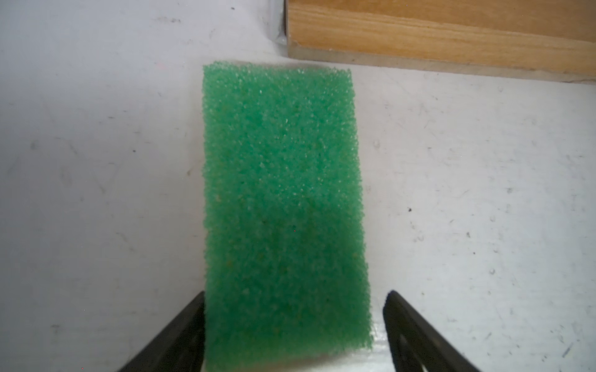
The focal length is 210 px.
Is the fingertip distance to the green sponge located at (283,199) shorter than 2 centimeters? no
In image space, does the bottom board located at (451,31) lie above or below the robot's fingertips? above
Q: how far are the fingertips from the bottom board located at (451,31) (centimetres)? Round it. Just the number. 16
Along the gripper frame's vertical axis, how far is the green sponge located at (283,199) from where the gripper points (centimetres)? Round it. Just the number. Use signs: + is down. -4
